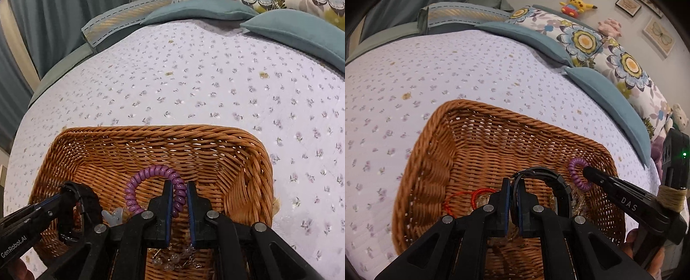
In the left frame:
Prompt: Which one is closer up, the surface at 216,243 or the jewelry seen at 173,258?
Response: the surface at 216,243

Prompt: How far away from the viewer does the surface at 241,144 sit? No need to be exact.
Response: roughly 11 cm

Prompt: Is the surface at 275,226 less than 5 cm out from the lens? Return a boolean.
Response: false

